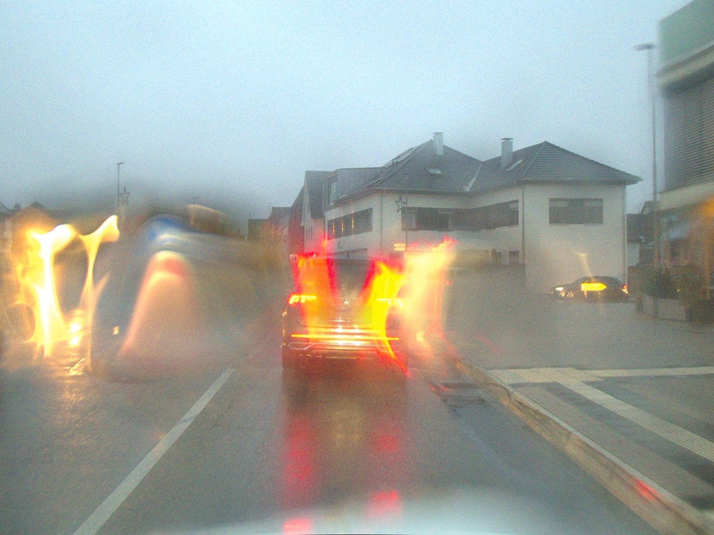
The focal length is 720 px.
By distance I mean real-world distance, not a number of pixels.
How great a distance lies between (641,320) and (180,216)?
43.1ft

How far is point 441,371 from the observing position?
1073 centimetres

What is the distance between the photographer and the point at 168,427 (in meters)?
6.88

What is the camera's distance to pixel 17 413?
715 centimetres

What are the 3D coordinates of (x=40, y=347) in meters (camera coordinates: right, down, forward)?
(-5.55, 1.33, 12.61)

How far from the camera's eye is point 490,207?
5448cm

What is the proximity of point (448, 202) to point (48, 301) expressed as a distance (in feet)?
115

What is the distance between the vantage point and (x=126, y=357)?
10.9 meters

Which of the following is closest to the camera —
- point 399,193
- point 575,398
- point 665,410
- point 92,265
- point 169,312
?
point 665,410

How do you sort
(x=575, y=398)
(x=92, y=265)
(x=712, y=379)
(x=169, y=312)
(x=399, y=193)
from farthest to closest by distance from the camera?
(x=399, y=193)
(x=92, y=265)
(x=169, y=312)
(x=712, y=379)
(x=575, y=398)

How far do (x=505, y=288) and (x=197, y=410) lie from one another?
4343 centimetres

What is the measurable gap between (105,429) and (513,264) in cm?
4455

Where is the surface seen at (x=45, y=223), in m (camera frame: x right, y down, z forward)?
(-34.27, -4.60, 79.06)

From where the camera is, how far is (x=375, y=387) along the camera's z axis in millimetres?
9263

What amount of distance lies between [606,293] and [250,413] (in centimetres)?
3378

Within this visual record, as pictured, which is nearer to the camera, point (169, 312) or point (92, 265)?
point (169, 312)

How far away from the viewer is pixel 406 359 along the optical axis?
954 cm

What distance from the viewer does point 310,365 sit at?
9425 mm

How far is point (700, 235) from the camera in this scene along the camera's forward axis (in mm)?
19427

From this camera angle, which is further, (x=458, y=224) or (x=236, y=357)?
(x=458, y=224)

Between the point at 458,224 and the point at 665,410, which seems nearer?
the point at 665,410

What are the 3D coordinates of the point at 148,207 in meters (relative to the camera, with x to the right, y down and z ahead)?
(-3.12, -0.86, 10.75)

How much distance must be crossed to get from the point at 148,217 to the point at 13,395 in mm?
3312
